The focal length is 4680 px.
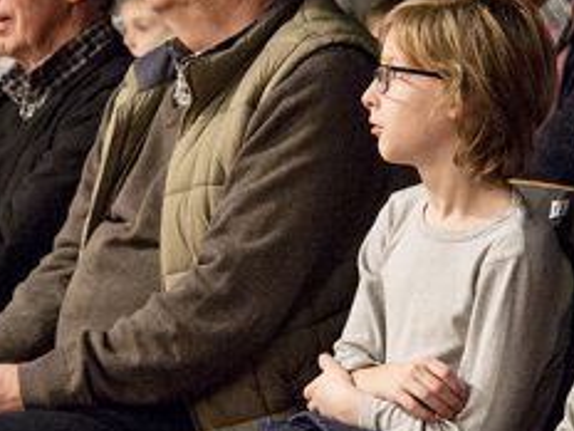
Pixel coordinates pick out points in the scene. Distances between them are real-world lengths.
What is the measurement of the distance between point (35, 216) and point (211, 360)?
3.47ft

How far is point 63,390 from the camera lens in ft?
21.1

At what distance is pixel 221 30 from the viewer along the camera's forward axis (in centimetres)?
667

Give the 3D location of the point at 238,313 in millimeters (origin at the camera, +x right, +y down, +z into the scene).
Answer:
(-64, 130, 6215)

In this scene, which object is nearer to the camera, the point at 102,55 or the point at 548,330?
the point at 548,330

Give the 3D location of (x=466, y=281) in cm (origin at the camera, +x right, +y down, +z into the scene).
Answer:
(22, 8, 572)

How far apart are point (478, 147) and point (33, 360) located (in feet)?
4.05

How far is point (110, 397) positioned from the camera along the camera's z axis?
20.9 feet

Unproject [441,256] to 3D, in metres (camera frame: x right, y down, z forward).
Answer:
(0.19, 0.05, 5.79)

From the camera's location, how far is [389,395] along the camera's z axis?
5734 millimetres

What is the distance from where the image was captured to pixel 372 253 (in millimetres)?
6006

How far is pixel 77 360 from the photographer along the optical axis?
21.0ft

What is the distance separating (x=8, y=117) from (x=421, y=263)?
6.00 feet

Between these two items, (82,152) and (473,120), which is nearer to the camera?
(473,120)

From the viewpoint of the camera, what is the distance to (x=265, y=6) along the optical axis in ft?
21.9

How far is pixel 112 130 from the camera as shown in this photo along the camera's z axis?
6874mm

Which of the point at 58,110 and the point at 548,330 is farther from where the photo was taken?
the point at 58,110

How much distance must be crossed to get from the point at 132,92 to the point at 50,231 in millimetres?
496

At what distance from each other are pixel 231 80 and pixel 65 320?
0.47m

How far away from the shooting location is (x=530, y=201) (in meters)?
5.82

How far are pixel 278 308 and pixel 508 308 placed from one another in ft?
2.17
